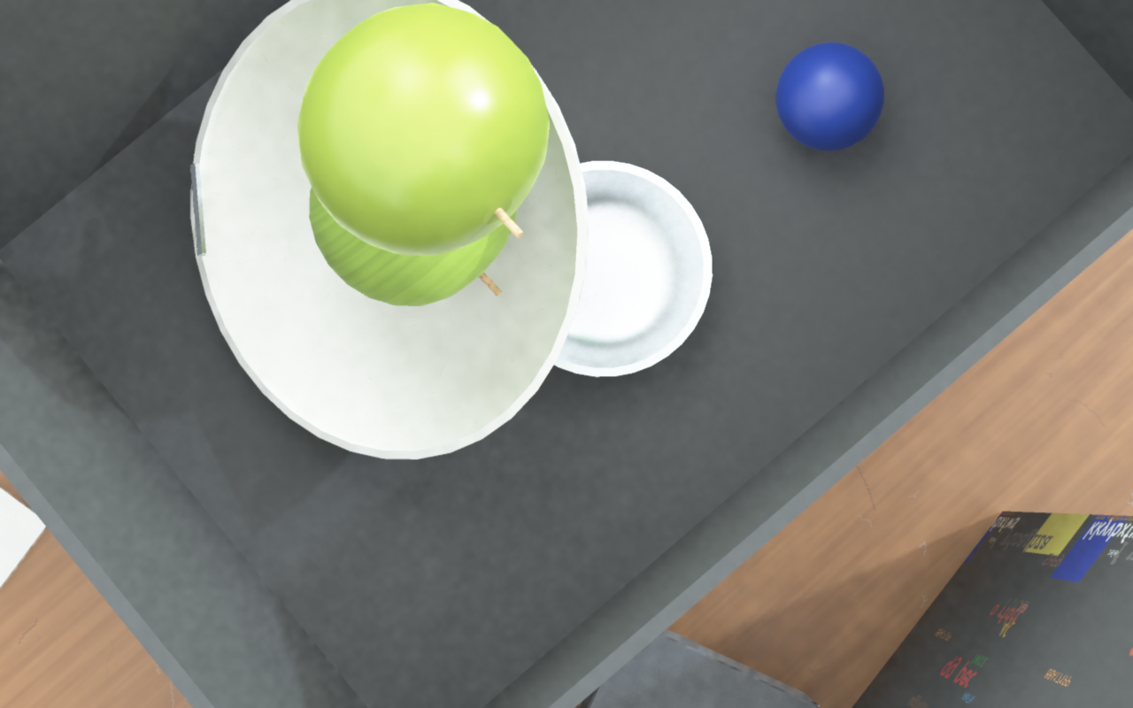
Depth comparison of the point at x=1049, y=256 and the point at x=616, y=59: the farther is the point at x=616, y=59.
From the ball at x=829, y=96 to the point at x=137, y=229 it is 27 cm.
The camera's distance to the ball at x=829, y=96 comes out to 55 cm.
From the viewpoint of this photo, the point at x=1065, y=249 is 46 cm away.
The z-distance from the camera to the point at x=137, y=229 is 59 cm.
